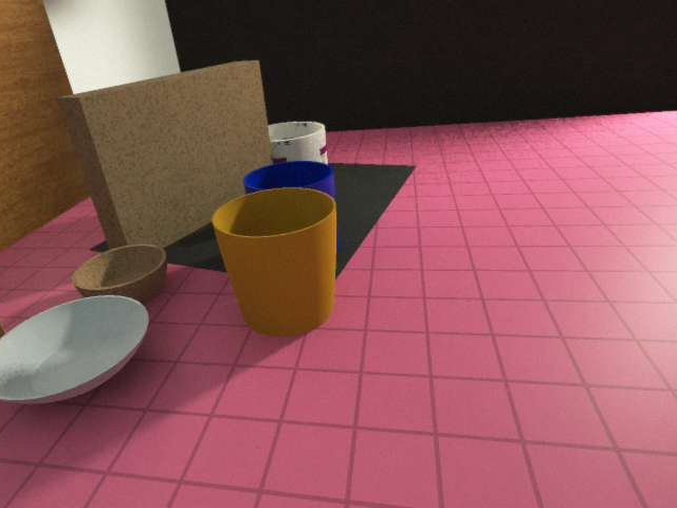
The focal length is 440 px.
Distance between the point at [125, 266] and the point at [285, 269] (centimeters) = 20.5 centimeters
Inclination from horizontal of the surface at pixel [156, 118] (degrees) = 90 degrees
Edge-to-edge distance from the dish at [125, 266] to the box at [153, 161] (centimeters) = 1.6 centimeters
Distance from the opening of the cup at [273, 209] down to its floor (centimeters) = 8.0 centimeters
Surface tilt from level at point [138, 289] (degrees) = 76 degrees
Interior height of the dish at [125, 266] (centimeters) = 2.4 centimeters
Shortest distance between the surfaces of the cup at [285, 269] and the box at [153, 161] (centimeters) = 14.3 centimeters
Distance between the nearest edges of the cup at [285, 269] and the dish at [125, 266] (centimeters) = 7.2 centimeters
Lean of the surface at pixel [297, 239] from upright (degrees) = 2 degrees
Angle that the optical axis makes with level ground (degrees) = 28 degrees
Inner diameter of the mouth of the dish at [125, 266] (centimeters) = 7.2 centimeters
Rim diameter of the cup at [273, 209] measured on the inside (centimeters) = 8.4 centimeters
